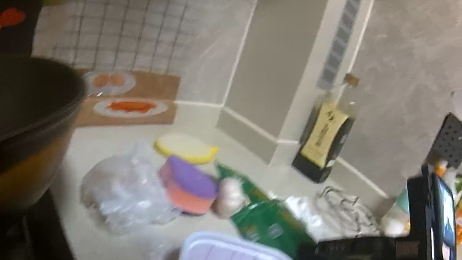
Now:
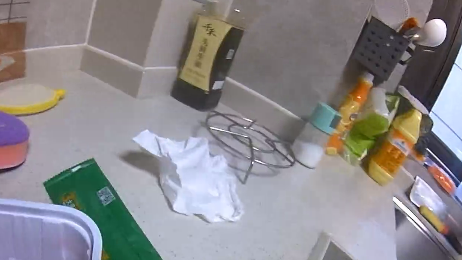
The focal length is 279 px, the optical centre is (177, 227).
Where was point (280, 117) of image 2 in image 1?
[374, 195]
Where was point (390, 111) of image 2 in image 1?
[458, 192]
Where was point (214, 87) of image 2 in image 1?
[328, 164]
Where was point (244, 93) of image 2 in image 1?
[348, 171]
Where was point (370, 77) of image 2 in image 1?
[445, 163]
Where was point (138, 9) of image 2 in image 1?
[277, 88]
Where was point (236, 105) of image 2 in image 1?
[342, 181]
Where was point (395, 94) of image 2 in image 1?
out of view
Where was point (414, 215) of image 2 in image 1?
out of view
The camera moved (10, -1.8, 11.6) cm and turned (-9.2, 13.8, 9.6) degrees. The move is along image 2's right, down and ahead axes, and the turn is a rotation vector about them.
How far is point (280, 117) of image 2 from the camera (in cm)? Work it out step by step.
Same point in image 1: (374, 195)
Lens distortion: too large to triangulate
Depth by eye: about 49.2 cm
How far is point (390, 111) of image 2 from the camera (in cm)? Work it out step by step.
Same point in image 1: (458, 192)
Lens distortion: too large to triangulate
Depth by eye: about 48.6 cm
